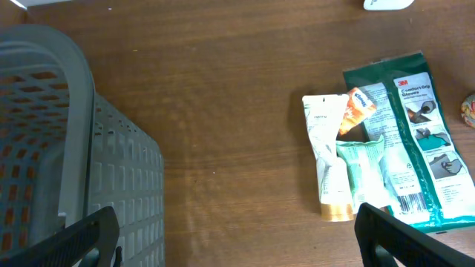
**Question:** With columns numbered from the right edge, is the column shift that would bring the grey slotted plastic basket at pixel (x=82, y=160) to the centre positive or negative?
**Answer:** negative

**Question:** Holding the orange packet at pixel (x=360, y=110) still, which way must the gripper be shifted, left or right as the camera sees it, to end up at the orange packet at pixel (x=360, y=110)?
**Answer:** right

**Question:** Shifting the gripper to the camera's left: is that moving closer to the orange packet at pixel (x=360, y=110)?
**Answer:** no

